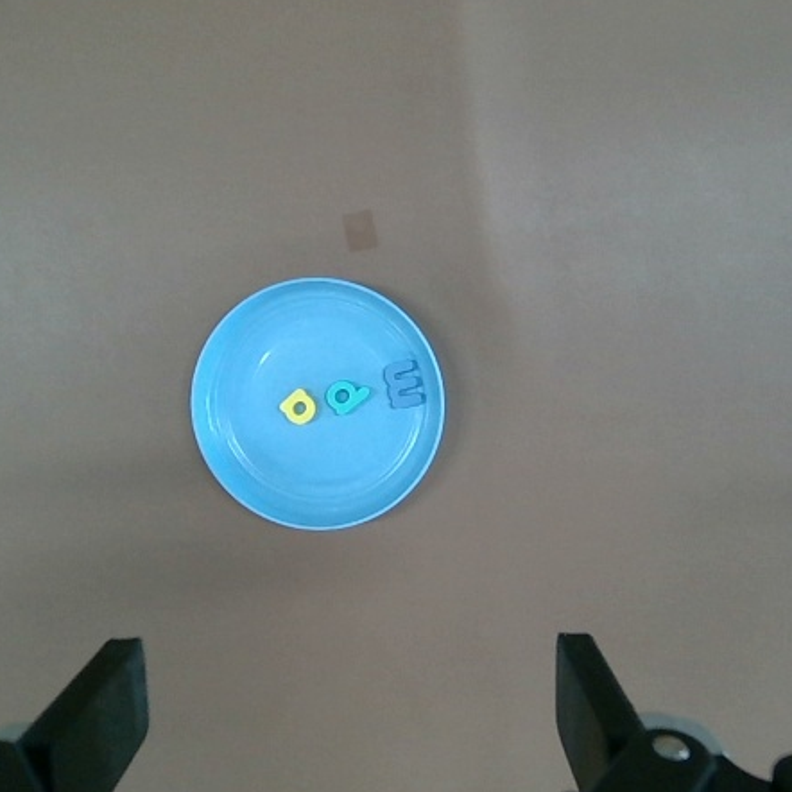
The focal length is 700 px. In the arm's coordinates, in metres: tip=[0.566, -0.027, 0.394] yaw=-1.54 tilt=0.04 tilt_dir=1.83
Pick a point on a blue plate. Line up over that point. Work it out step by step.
Blue plate: pixel (318, 386)
Spot straight below the gripper: (404, 415)
Gap right in the picture ≈ -0.070 m
Gap up in the picture ≈ 0.024 m
Picture right, in the arm's axes = (cos(yaw), sin(yaw)) = (cos(-1.54), sin(-1.54)) = (0.031, -1.000)
Picture up, in the arm's axes = (-sin(yaw), cos(yaw)) = (1.000, 0.031)
Move = gap right · picture right + gap up · picture up = -0.070 · (0.031, -1.000) + 0.024 · (1.000, 0.031) = (0.022, 0.071) m
Target = tip + move = (0.566, -0.027) + (0.022, 0.071) = (0.588, 0.044) m
Distance to move = √(0.022² + 0.071²) = 0.074 m
Lined up before the move (within 0.02 m)? 0.074 ≥ 0.02, so no
